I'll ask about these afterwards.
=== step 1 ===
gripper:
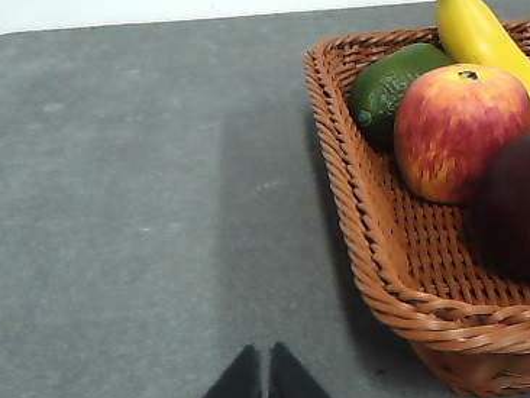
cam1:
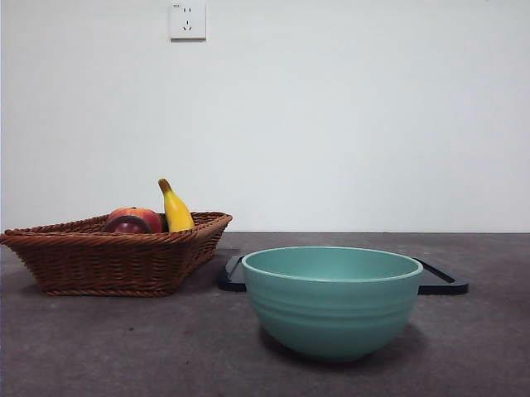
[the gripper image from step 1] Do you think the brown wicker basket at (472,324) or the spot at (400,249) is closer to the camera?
the brown wicker basket at (472,324)

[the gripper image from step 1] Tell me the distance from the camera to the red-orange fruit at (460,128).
about 31.8 centimeters

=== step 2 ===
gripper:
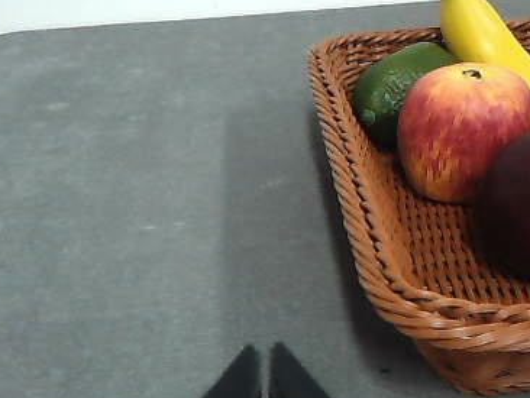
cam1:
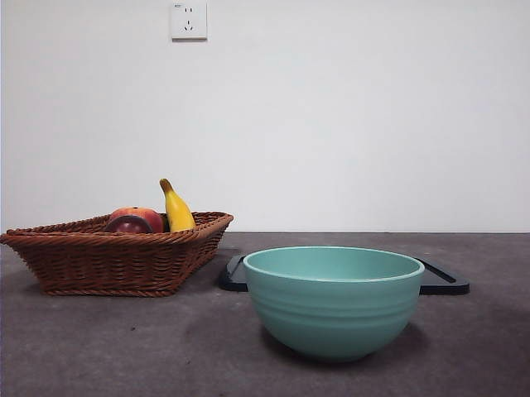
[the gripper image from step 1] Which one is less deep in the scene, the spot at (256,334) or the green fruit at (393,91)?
the spot at (256,334)

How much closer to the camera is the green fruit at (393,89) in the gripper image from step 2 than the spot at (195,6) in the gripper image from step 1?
31.8 centimeters

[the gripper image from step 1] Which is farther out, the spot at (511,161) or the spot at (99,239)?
the spot at (99,239)

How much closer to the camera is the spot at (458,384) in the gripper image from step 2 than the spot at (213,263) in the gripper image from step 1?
8.6 centimeters

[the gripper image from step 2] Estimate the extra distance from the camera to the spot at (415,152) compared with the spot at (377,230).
about 8.9 centimeters

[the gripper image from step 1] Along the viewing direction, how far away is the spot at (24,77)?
about 59.4 centimeters

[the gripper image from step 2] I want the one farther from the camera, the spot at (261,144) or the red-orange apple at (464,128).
the spot at (261,144)

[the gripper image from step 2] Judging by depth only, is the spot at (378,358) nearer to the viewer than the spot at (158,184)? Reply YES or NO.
YES

